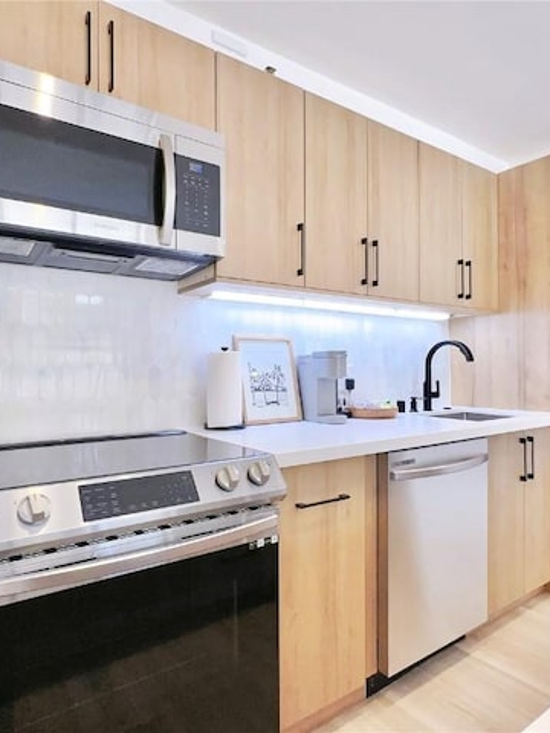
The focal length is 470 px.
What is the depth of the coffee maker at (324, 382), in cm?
208.4
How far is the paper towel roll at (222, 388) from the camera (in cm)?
179.6
